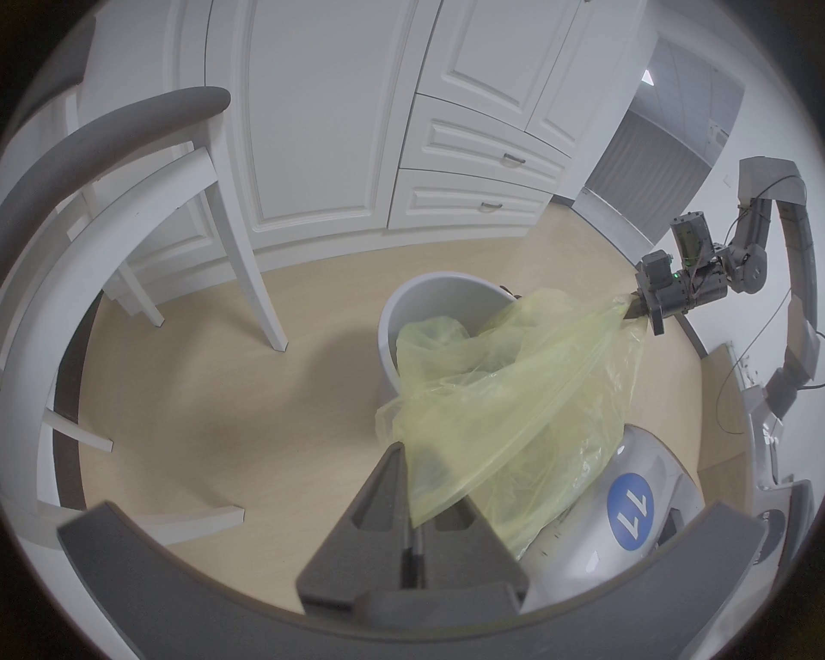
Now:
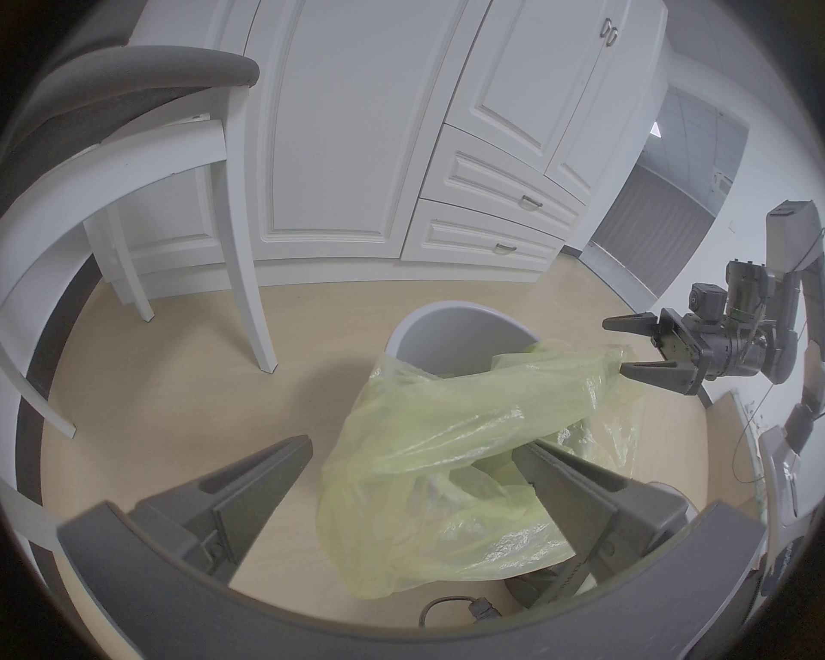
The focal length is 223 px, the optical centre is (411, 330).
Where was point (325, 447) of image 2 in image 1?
[341, 408]
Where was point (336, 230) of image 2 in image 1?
[323, 210]
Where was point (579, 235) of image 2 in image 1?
[568, 186]
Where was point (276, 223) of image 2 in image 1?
[264, 212]
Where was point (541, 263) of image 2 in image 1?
[529, 217]
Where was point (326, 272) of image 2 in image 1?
[319, 250]
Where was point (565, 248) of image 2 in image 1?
[555, 198]
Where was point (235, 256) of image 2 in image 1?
[240, 258]
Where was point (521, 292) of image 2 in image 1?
[511, 247]
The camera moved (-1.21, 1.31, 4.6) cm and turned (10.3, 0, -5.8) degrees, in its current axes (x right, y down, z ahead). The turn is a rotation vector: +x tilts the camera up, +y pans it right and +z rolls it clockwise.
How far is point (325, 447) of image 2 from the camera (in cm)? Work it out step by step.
Match in image 1: (341, 408)
Lens distortion: too large to triangulate
Depth ≈ 31.6 cm
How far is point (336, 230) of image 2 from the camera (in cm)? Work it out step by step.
Match in image 1: (323, 210)
Lens distortion: too large to triangulate
Depth ≈ 48.1 cm
